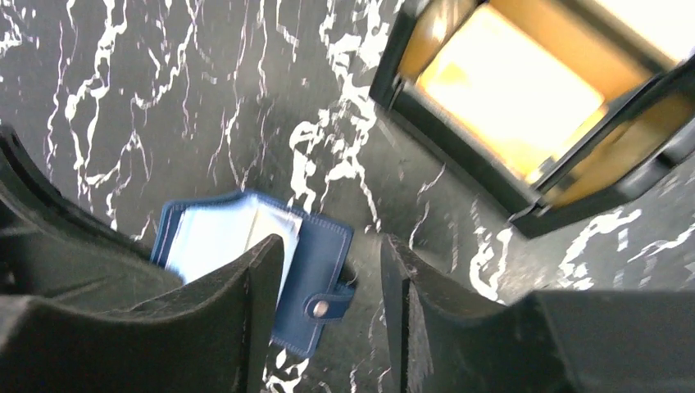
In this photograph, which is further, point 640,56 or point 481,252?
point 481,252

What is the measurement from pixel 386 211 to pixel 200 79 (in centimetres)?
17.1

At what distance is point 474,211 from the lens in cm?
22.5

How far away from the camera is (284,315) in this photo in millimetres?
259

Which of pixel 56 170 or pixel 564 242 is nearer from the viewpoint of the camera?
pixel 564 242

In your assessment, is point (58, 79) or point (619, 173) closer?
point (619, 173)

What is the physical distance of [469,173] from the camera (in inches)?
7.47

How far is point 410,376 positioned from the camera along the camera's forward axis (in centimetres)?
8.5

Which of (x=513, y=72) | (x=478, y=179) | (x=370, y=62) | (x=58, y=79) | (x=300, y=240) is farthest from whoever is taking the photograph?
(x=58, y=79)

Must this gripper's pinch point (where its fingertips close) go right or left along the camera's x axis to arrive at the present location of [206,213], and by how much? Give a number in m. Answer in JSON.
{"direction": "left", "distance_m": 0.076}

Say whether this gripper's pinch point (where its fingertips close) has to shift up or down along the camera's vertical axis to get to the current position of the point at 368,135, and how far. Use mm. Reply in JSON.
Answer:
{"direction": "up", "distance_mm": 61}

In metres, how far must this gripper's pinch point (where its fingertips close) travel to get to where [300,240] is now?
0.108

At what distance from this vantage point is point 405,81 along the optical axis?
18.2 cm

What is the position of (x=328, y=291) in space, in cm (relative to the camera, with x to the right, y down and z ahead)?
(-1.4, 6.4, 24.7)

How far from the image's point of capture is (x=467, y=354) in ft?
0.170

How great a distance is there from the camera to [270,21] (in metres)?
0.246

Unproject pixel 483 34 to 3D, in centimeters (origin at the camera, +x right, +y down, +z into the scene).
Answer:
(8.1, -9.9, 21.1)

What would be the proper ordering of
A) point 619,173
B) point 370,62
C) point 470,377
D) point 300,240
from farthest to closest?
point 300,240 > point 370,62 > point 619,173 > point 470,377

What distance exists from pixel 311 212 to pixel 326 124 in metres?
0.062

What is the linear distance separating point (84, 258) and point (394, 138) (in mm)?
186

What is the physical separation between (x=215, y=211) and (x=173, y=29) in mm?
156

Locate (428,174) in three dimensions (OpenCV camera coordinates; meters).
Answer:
(0.052, -0.016, 0.230)

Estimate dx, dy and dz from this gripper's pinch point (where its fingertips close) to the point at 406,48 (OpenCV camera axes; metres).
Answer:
(0.035, -0.087, 0.013)

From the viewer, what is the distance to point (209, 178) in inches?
10.80

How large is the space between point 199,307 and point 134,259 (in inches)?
5.81

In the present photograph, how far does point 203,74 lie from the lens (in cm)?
26.5

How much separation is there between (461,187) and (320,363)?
0.549 ft
